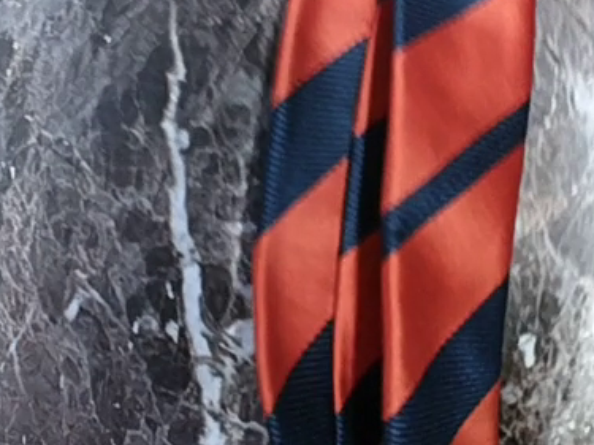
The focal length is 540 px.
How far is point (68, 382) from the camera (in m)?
0.136
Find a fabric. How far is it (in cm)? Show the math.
Pixel: (401, 79)
Endpoints: (264, 188), (516, 204)
Size in pixels = sqrt((516 - 264)**2 + (204 - 188)**2) = 253 px
True size ~ 5.4 cm
Distance from the camera = focal length * true size / size in pixels = 540 * 5.4 / 253 = 11.5 cm
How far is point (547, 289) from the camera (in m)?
0.121
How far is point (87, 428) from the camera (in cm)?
13.5
